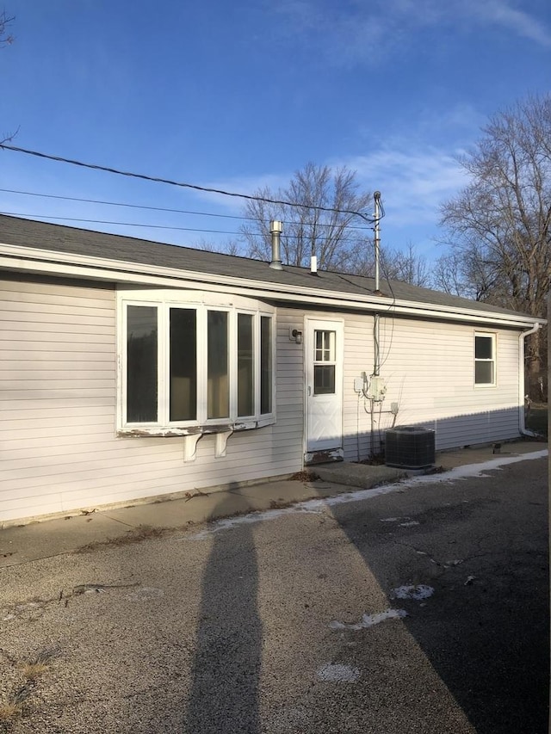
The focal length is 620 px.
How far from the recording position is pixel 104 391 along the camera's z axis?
22.9ft

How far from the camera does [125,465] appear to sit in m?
7.18

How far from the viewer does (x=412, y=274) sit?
3853 centimetres

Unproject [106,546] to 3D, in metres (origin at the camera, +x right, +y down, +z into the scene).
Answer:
(-1.53, 1.63, 5.63)

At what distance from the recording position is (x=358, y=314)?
10.2 meters

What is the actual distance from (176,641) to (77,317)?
13.4ft

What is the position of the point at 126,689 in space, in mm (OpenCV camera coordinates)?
(-754, 1630, 3137)

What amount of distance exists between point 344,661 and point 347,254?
30227mm

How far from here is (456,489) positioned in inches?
328

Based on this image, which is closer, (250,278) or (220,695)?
(220,695)

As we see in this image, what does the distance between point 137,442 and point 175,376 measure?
889 millimetres

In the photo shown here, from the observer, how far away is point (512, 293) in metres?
29.2

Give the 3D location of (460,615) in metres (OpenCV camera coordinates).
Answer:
(1.22, 1.64, 4.10)

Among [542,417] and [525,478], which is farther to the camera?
[542,417]

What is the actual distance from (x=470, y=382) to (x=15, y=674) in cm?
1097

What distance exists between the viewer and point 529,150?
27516 mm

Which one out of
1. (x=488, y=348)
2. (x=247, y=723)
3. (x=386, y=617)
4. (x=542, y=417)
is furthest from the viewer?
(x=542, y=417)

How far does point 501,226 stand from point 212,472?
24526 mm

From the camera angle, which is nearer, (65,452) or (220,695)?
(220,695)

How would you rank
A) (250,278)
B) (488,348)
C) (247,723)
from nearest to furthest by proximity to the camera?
(247,723)
(250,278)
(488,348)

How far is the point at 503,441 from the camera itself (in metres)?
13.7

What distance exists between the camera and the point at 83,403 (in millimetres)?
6828

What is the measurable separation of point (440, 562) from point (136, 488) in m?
3.67
